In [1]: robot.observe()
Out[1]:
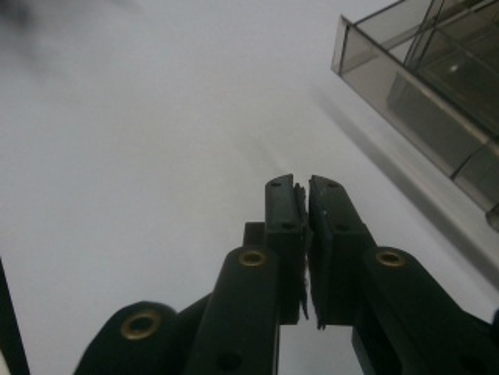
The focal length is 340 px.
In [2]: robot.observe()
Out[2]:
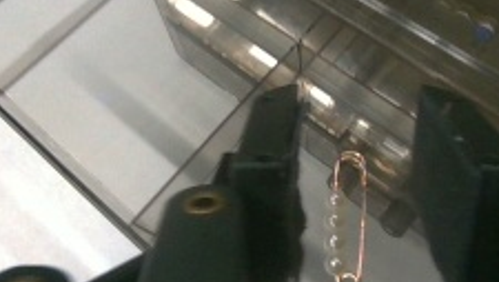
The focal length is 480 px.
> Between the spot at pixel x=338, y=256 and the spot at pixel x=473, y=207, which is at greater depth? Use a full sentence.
Comparing how far the spot at pixel x=338, y=256 and the spot at pixel x=473, y=207 are from the camera, the farther is the spot at pixel x=338, y=256.
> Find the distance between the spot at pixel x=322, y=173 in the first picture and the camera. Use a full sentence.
In camera coordinates, the spot at pixel x=322, y=173 in the first picture has a depth of 0.221m.
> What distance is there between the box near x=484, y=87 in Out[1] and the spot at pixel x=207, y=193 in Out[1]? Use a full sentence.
The straight-line distance between the box near x=484, y=87 in Out[1] and the spot at pixel x=207, y=193 in Out[1] is 0.171m.
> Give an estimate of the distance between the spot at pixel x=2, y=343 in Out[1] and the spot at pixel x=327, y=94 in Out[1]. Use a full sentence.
Going straight from the spot at pixel x=2, y=343 in Out[1] to the spot at pixel x=327, y=94 in Out[1] covers 0.261m.
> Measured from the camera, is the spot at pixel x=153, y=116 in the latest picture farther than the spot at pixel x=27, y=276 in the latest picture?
Yes.
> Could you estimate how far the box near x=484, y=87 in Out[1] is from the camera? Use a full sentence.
The box near x=484, y=87 in Out[1] has a depth from the camera of 0.177m.
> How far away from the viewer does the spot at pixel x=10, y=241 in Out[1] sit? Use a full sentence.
The spot at pixel x=10, y=241 in Out[1] is at a depth of 0.208m.
